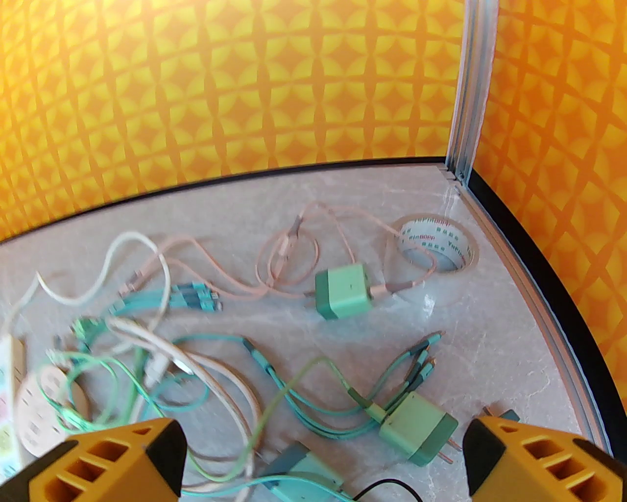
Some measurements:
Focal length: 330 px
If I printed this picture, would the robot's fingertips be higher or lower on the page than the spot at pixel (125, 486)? Higher.
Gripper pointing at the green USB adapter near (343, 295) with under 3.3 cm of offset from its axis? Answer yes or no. No.
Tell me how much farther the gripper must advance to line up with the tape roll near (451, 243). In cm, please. Roughly 24 cm.
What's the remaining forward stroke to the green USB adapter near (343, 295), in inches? Roughly 7 in.
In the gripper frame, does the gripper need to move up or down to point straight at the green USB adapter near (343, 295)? Down.
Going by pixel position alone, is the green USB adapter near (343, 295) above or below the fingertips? Above.
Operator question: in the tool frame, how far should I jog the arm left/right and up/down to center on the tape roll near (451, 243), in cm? Right 14 cm, down 4 cm.
